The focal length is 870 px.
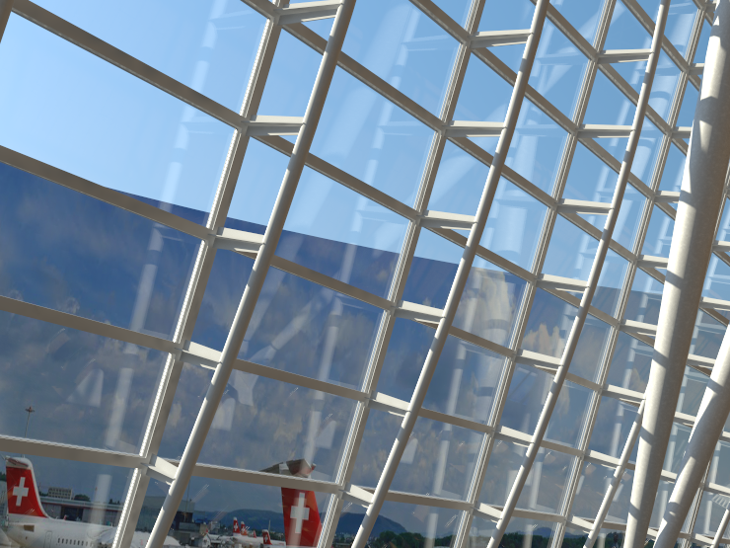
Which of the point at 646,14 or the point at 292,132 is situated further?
the point at 646,14

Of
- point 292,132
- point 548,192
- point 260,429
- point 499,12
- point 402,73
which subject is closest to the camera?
point 292,132

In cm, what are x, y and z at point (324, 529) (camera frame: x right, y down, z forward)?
(-48, 299, 1000)

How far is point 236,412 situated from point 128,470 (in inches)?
49.9

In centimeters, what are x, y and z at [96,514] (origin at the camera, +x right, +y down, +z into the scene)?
(-246, 220, 791)

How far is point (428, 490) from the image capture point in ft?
37.1

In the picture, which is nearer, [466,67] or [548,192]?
[466,67]

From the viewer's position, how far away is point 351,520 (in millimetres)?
10312

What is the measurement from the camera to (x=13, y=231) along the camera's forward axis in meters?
7.15

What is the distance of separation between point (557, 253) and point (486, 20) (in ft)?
11.7

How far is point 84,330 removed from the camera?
757cm

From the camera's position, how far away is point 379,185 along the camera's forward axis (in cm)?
1000

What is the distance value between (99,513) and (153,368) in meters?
1.41

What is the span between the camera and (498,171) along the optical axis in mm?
9821

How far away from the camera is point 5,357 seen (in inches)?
283

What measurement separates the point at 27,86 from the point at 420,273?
5064mm

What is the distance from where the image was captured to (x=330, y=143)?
30.9ft

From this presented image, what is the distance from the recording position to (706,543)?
17.3 metres

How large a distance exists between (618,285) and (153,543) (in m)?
9.12

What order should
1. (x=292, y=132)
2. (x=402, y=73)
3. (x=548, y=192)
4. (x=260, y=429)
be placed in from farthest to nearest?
(x=548, y=192), (x=402, y=73), (x=260, y=429), (x=292, y=132)

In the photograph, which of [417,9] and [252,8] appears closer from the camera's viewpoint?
[252,8]

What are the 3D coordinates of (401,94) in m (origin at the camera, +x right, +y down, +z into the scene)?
(0.41, -2.00, 9.96)

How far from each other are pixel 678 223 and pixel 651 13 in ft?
12.1
